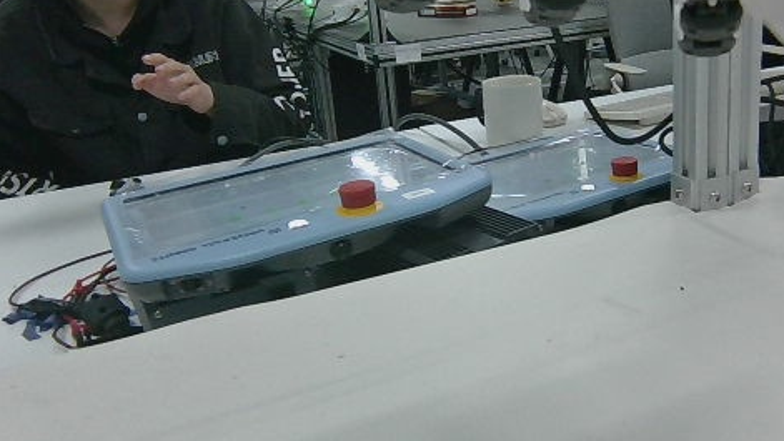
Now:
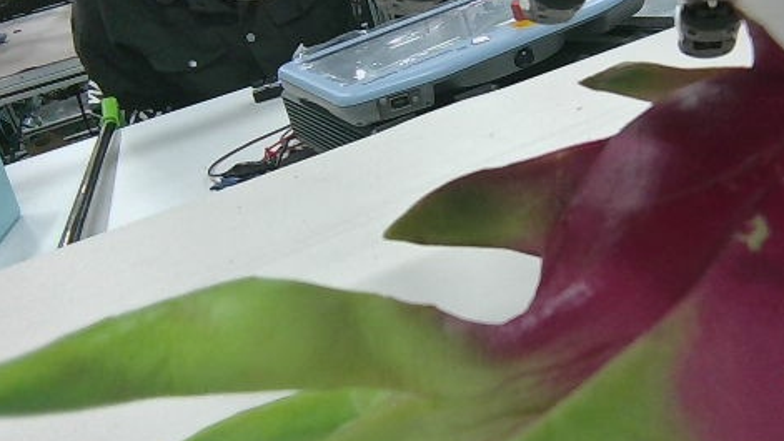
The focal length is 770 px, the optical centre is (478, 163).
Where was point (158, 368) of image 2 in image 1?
out of view
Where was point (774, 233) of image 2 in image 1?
out of view
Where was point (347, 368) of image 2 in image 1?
out of view
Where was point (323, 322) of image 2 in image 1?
out of view
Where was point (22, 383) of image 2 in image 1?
out of view
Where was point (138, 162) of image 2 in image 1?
out of view
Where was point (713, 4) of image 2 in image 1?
on the gripper
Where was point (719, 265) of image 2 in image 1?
out of view
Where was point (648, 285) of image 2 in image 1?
out of view
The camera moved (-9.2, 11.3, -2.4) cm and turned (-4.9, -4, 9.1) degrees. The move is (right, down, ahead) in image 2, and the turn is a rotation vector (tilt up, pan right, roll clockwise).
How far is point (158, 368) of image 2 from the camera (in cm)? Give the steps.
Match in image 1: out of view, so can't triangulate
Depth by eye ≈ 13.5 cm
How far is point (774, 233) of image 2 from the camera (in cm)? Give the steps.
Match in image 1: out of view, so can't triangulate
Depth by eye ≈ 12.1 cm
